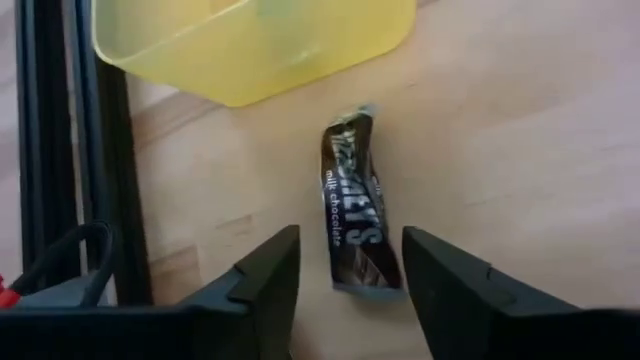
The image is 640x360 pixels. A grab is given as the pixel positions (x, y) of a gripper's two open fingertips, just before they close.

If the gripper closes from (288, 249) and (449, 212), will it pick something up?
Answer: Yes

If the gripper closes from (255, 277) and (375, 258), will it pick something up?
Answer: No

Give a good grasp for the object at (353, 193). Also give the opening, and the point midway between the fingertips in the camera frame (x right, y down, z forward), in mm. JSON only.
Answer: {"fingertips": [[308, 211], [413, 195]], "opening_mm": 46, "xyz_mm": [15, 9, 139]}

